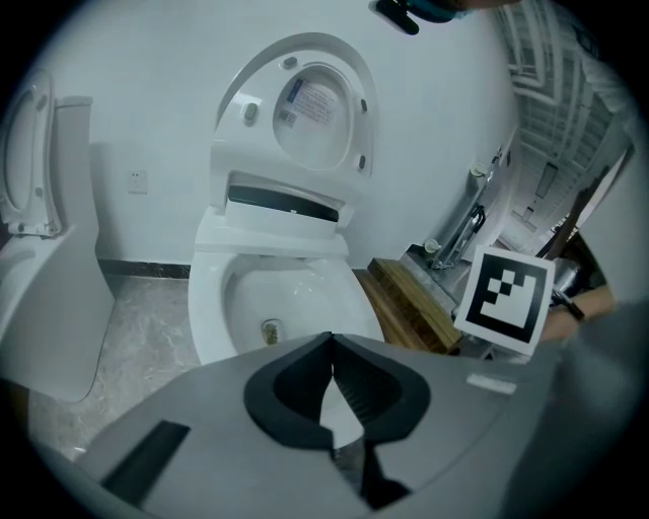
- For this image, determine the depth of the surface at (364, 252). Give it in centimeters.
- About 101.8 centimeters.
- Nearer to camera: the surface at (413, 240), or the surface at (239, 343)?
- The surface at (239, 343).
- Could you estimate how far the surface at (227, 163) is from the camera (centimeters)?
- About 24.2 centimeters.
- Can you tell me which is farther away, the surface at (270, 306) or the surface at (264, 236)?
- The surface at (270, 306).
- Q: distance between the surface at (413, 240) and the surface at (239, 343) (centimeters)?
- About 131.5 centimeters.
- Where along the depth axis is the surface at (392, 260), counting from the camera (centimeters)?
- About 122.1 centimeters.
